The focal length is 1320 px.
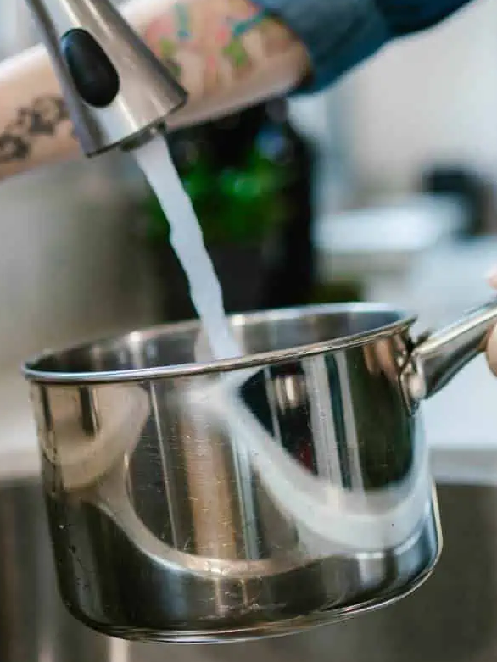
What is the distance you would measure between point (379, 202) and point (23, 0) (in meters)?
2.72

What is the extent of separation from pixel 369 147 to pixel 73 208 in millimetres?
2047

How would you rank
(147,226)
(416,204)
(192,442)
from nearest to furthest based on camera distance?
(192,442) → (147,226) → (416,204)

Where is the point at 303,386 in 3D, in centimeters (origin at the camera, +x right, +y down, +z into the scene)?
(2, 2, 50)

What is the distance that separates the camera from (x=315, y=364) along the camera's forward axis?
504mm

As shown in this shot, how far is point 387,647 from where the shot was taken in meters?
0.82

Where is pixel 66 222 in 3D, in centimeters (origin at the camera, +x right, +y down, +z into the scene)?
(-19, -11, 133)

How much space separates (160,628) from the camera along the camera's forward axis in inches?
20.3

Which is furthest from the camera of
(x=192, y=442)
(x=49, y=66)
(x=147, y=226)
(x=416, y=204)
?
(x=416, y=204)

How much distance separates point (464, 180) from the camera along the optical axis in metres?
3.05

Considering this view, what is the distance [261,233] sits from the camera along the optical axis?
135 cm

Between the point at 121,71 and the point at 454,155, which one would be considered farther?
the point at 454,155

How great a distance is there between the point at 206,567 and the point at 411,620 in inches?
13.7

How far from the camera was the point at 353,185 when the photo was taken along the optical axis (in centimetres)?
326

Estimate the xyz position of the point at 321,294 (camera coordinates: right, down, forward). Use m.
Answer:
(0.08, -0.04, 1.50)

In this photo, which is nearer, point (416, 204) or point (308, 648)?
point (308, 648)

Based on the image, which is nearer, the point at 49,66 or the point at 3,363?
the point at 49,66

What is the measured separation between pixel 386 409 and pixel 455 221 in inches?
92.3

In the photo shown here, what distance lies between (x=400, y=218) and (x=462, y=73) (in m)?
1.11

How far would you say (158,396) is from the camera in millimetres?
492

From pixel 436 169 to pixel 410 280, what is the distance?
131 cm

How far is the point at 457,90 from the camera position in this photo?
127 inches

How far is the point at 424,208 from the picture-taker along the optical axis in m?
2.85
